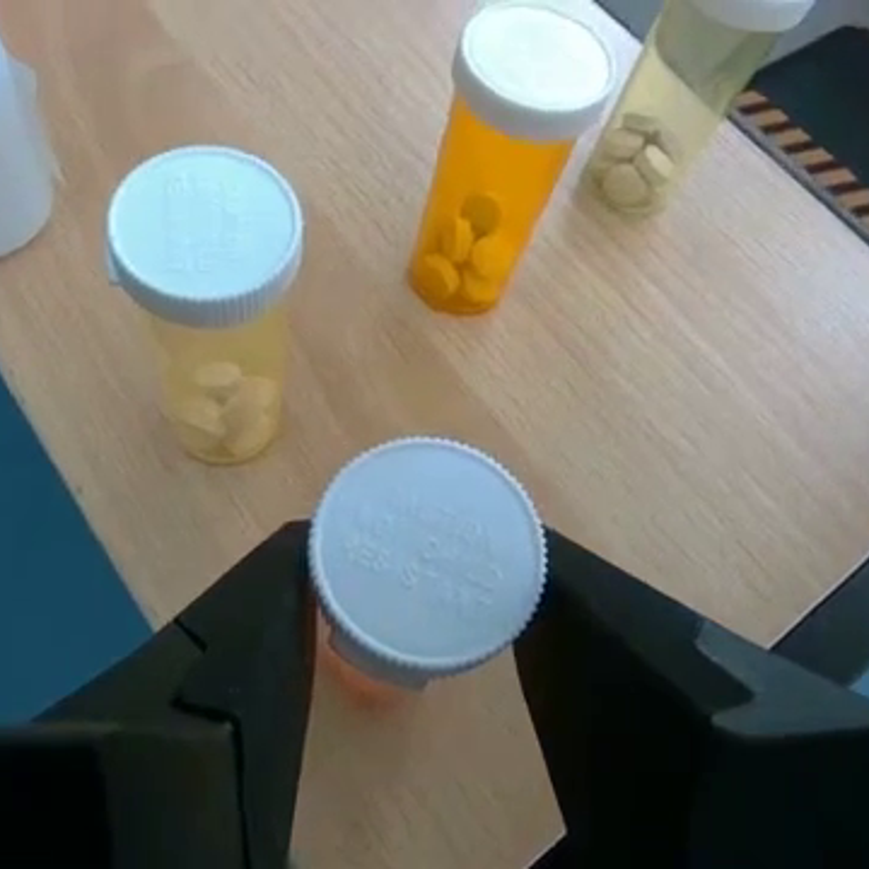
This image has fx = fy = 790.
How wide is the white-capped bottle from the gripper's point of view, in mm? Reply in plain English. I'd say 26 mm.
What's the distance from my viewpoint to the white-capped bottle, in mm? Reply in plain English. The white-capped bottle sits about 83 mm away.
